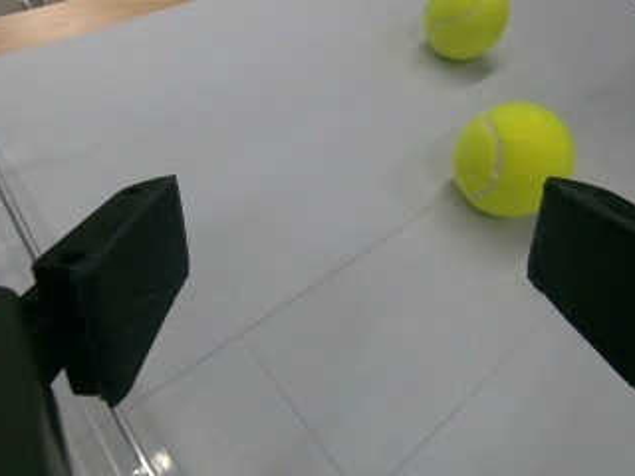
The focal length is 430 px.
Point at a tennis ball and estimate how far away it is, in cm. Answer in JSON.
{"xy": [514, 149], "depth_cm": 22.6}
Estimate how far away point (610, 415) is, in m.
0.206
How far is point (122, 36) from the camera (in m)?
0.353
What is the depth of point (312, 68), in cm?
34.6
